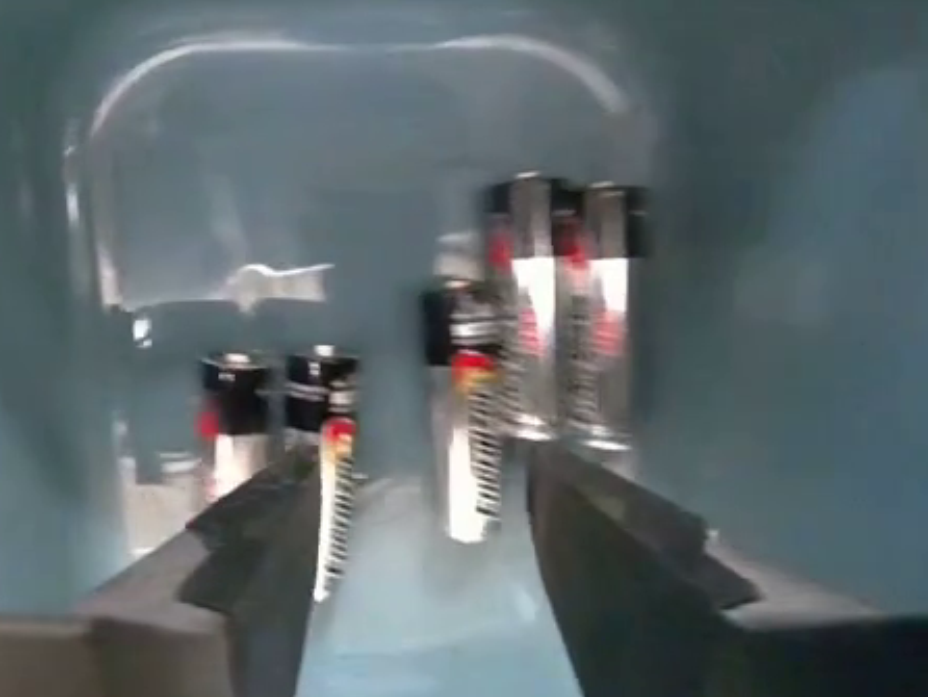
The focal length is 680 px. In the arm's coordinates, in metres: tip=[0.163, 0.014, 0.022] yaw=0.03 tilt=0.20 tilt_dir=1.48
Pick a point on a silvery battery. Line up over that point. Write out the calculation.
Silvery battery: at (462, 331)
Where the gripper would land: (416, 422)
Offset right in the picture ≈ 0.009 m
Offset up in the picture ≈ 0.021 m
Picture right, in the arm's axes = (cos(yaw), sin(yaw)) = (cos(0.03), sin(0.03)) = (1.000, 0.030)
Picture up, in the arm's axes = (-sin(yaw), cos(yaw)) = (-0.030, 1.000)
Move = offset right × picture right + offset up × picture up = 0.009 × (1.000, 0.030) + 0.021 × (-0.030, 1.000) = (0.008, 0.021) m
Target = tip + move = (0.163, 0.014) + (0.008, 0.021) = (0.171, 0.035) m
Length of the move = √(0.008² + 0.021²) = 0.022 m
Lined up before moving (within 0.02 m)? 0.022 ≥ 0.02, so no
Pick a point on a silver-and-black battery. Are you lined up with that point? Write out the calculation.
Silver-and-black battery: at (236, 375)
Where the gripper would land: (416, 422)
Offset right in the picture ≈ -0.037 m
Offset up in the picture ≈ 0.012 m
Picture right, in the arm's axes = (cos(yaw), sin(yaw)) = (cos(0.03), sin(0.03)) = (1.000, 0.030)
Picture up, in the arm's axes = (-sin(yaw), cos(yaw)) = (-0.030, 1.000)
Move = offset right × picture right + offset up × picture up = -0.037 × (1.000, 0.030) + 0.012 × (-0.030, 1.000) = (-0.037, 0.011) m
Target = tip + move = (0.163, 0.014) + (-0.037, 0.011) = (0.126, 0.025) m
Length of the move = √((-0.037)² + 0.011²) = 0.039 m
Lined up (within 0.02 m)? 0.039 ≥ 0.02, so no
